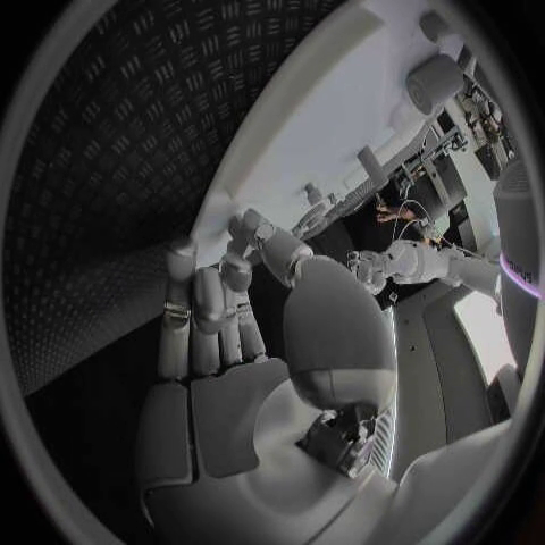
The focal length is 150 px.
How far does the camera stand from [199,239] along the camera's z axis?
119 mm

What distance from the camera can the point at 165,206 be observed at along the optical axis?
0.245ft

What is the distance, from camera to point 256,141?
0.062 metres

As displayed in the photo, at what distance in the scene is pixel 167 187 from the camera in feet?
0.218

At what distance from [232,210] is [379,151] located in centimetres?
23.2

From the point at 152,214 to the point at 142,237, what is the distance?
0.019m

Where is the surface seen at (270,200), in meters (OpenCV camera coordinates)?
(0.002, -0.043, 0.109)

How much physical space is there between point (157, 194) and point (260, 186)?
59 millimetres

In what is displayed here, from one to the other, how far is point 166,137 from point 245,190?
0.153 feet

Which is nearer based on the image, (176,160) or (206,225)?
(176,160)

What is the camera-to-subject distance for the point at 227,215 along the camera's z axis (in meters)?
0.116

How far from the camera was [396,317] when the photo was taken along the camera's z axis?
216.6 cm

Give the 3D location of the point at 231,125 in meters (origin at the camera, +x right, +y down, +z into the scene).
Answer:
(-0.018, -0.058, 0.061)

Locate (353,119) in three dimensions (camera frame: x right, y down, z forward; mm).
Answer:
(54, -78, 70)

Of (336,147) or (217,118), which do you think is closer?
(217,118)

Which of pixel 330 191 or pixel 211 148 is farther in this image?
pixel 330 191

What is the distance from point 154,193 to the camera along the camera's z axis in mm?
63

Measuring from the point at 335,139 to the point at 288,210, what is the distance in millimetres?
113

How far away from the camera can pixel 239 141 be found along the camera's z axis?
6.6cm

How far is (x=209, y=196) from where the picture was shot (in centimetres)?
8.8

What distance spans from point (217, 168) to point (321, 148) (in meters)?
0.067

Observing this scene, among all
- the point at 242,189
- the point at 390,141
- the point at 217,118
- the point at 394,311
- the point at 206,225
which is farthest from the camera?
the point at 394,311

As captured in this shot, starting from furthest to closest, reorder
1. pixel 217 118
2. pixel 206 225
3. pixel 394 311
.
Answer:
1. pixel 394 311
2. pixel 206 225
3. pixel 217 118
